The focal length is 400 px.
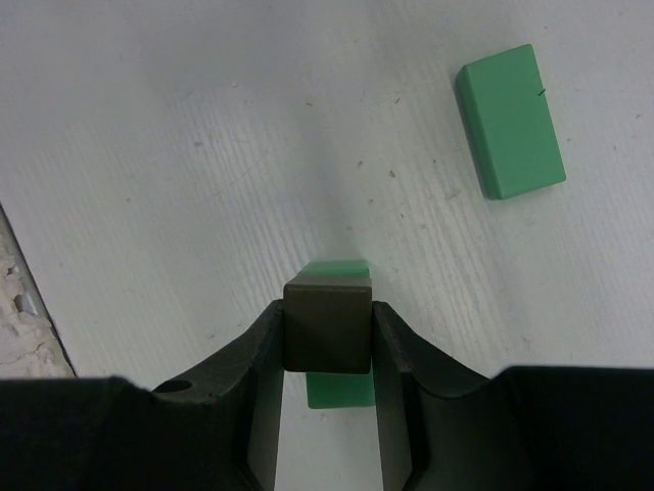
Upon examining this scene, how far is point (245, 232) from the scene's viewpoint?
0.627 feet

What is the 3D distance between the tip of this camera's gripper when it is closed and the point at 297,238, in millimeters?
50

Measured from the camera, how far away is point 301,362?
0.440 feet

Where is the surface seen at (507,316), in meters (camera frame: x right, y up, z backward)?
(0.080, -0.030, -0.187)

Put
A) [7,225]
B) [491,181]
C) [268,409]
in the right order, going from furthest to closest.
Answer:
[7,225]
[491,181]
[268,409]

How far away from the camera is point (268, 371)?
0.288 feet

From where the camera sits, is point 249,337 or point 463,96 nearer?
point 249,337

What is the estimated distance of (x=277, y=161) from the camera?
188mm

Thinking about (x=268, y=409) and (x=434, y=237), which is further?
(x=434, y=237)

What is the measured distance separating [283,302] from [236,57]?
122 millimetres

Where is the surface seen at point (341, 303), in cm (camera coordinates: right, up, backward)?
(0.2, -1.7, -13.2)

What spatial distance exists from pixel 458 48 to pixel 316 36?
64mm

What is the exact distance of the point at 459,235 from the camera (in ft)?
0.607

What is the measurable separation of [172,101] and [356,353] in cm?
14.5

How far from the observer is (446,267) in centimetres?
18.7

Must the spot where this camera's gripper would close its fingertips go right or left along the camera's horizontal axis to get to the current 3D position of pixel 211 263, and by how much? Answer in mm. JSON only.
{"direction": "left", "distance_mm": 58}

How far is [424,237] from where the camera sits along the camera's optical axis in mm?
186

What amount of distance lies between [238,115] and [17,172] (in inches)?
4.51

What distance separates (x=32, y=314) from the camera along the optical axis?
0.649ft

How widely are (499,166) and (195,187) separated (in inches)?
5.42

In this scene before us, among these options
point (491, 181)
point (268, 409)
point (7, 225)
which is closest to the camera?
point (268, 409)

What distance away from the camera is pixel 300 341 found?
0.439 ft

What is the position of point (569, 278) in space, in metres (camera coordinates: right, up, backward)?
(0.108, -0.012, -0.183)

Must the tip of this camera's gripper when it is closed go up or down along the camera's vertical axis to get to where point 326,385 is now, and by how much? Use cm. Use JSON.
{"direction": "down", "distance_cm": 3.6}

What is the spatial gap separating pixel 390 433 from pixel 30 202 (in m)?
0.206

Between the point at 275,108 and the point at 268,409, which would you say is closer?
the point at 268,409

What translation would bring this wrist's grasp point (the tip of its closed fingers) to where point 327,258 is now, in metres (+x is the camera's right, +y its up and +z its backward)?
(-0.002, 0.015, -0.041)
